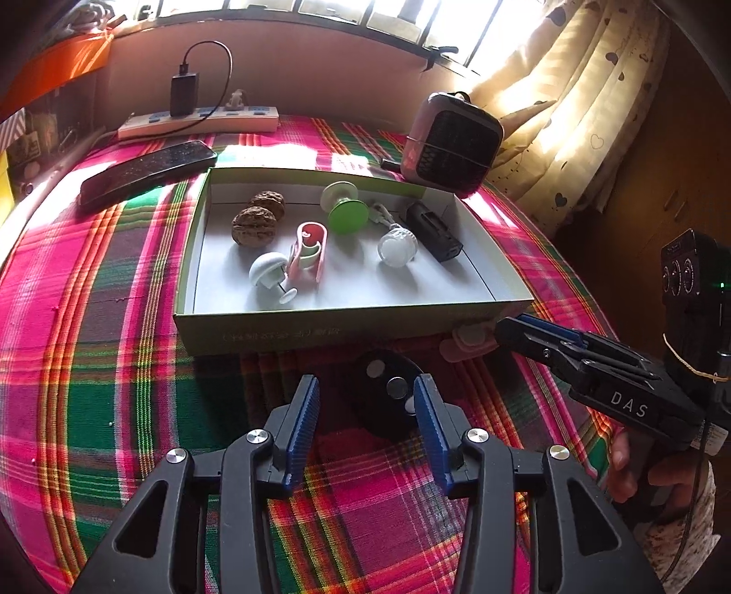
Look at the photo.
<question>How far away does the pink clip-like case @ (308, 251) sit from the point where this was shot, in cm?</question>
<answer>18.4 centimetres.</answer>
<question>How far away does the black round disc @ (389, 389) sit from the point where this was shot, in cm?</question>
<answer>13.4 centimetres.</answer>
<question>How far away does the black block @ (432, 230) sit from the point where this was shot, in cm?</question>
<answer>23.9 centimetres.</answer>
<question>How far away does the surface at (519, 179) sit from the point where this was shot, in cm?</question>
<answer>67.5 centimetres.</answer>
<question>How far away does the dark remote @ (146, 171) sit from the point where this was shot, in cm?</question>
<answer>19.3 centimetres.</answer>
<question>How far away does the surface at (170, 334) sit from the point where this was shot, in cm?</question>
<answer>13.1 centimetres.</answer>
